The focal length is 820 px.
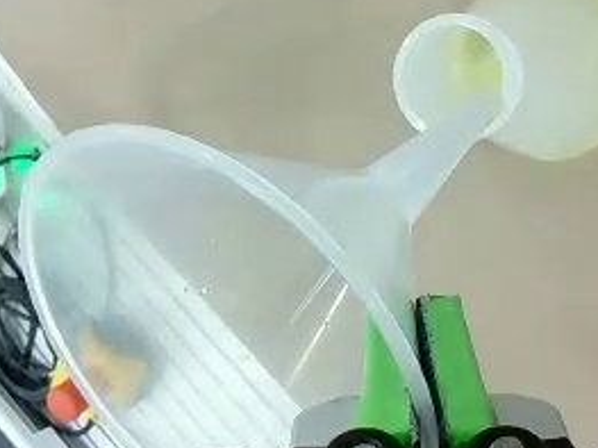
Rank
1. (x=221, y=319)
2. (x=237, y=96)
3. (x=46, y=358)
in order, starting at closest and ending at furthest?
(x=221, y=319) → (x=237, y=96) → (x=46, y=358)

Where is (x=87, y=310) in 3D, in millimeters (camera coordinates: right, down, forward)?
(-48, 20, 181)

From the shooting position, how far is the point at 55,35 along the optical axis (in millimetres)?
609

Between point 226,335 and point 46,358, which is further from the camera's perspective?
point 46,358

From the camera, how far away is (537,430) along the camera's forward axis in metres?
0.12

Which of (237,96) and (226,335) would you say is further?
(237,96)

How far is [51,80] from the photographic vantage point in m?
0.62

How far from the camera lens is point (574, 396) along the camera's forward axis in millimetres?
463

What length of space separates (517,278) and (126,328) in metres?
0.33

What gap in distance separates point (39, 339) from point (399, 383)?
2.666 feet

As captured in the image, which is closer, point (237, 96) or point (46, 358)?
point (237, 96)

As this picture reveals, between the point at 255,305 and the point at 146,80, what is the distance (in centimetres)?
41.8

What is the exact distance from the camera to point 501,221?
18.21 inches

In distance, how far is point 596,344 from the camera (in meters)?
0.45

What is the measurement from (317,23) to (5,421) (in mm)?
628

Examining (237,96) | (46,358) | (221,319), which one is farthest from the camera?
(46,358)

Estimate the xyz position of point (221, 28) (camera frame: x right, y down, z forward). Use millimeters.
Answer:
(-52, -128, 530)

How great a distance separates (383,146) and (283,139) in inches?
2.77

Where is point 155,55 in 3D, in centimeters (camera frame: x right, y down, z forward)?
(-10.2, -11.6, 56.2)

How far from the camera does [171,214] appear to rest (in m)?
0.17

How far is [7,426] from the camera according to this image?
2.895 ft

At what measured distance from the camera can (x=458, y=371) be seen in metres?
0.13

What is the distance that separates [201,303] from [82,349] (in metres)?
0.03
